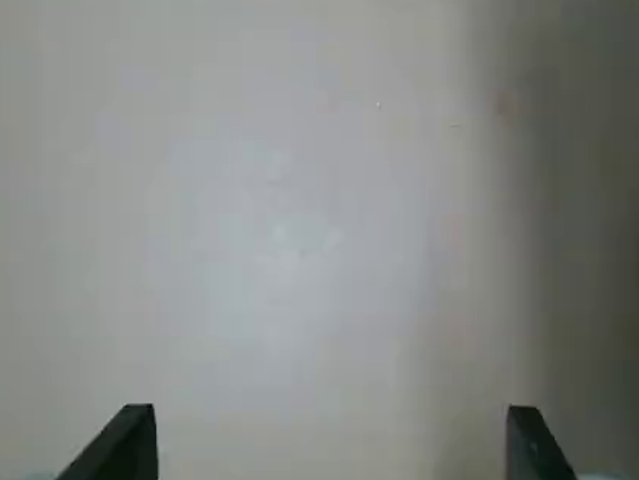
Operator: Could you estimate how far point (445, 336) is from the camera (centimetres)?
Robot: 63.6 centimetres
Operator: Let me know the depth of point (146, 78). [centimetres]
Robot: 60.3 centimetres
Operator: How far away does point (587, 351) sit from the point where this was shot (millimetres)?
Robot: 622 millimetres
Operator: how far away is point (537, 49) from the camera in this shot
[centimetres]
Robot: 55.2 centimetres
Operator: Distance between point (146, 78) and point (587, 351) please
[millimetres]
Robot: 541 millimetres
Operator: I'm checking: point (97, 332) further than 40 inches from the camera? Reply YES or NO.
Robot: NO
